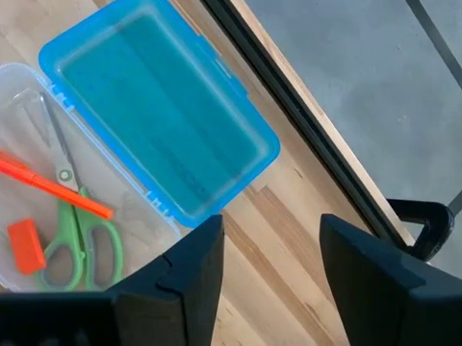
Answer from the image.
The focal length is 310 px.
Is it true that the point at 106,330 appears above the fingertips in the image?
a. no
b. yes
a
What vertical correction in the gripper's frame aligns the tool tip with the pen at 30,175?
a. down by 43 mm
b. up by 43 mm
a
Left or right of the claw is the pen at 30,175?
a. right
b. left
b
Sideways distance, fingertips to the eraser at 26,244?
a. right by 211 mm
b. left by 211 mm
b
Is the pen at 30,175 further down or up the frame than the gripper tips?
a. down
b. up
b
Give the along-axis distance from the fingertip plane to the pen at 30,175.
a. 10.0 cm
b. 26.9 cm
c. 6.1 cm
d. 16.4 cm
d
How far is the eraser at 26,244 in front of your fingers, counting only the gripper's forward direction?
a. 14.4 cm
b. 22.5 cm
a
